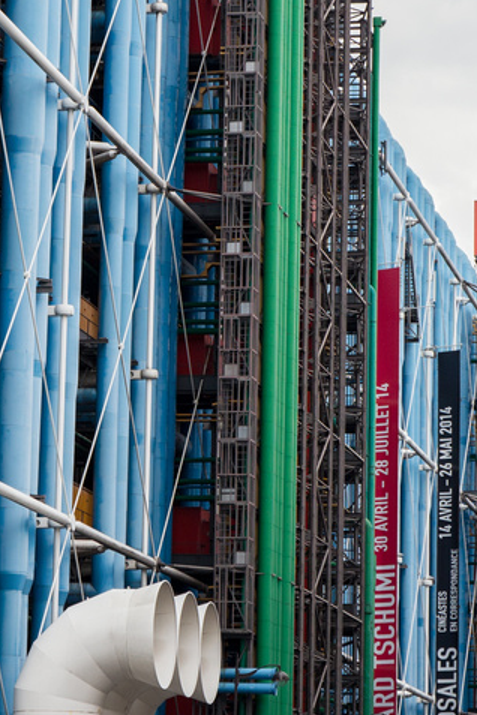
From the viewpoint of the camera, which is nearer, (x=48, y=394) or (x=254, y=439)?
(x=48, y=394)

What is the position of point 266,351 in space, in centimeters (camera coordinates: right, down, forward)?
(89, -20, 7475)

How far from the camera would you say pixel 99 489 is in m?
67.6

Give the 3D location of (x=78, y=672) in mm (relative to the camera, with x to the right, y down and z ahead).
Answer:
(-3779, 7420, 55162)

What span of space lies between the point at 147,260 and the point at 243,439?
6471mm

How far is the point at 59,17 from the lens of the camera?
62.5 meters

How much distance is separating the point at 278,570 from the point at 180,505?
4.36m

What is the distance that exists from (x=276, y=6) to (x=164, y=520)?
17578 mm

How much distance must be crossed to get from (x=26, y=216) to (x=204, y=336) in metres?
17.7

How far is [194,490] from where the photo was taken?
75993mm

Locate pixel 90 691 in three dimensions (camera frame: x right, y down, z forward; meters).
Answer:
(-3.52, 7.93, 55.55)

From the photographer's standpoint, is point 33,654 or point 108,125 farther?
point 108,125

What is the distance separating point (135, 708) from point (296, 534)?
2121 cm

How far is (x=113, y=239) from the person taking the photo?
2717 inches

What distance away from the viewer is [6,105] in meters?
61.0

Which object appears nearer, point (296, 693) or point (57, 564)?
point (57, 564)

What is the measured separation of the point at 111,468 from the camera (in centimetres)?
6794

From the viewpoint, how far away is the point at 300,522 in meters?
79.3

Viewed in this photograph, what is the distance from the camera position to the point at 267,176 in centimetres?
7584

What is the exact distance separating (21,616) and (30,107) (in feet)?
43.6

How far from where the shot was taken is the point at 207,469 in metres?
77.5
